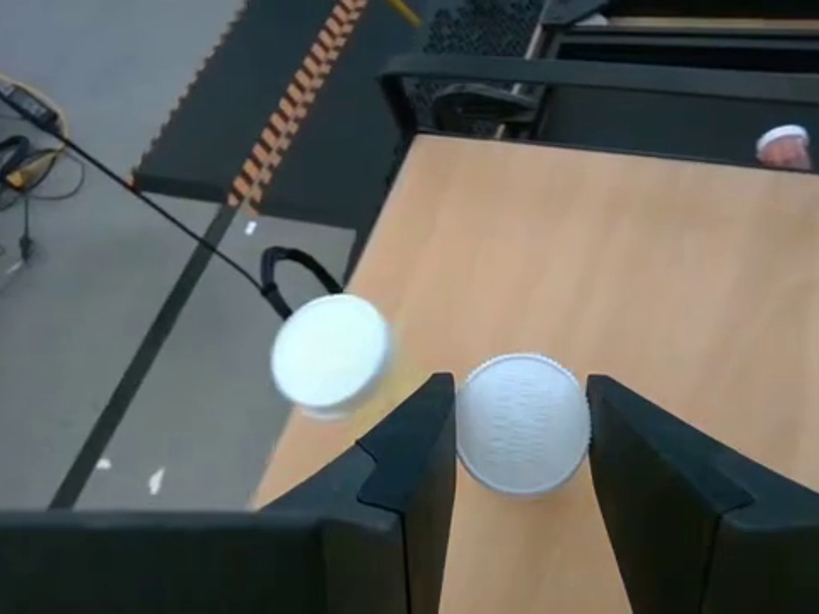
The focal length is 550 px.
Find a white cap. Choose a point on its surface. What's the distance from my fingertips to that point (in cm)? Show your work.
Where the fingertips would meet: at (521, 409), depth ~ 11.0 cm
White cap: at (331, 347), depth ~ 11.7 cm
Ahead = object depth - fingertip depth = 11.7 - 11.0 = 0.7 cm
Right of the fingertips ~ -3.9 cm
Down from the fingertips ~ -1.2 cm
Distance = sqrt(ahead**2 + right**2 + down**2) = sqrt(0.7**2 + (-3.9)**2 + (-1.2)**2) = 4.1 cm
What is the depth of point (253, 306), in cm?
143.6
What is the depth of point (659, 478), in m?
0.073
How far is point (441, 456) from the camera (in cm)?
8.1
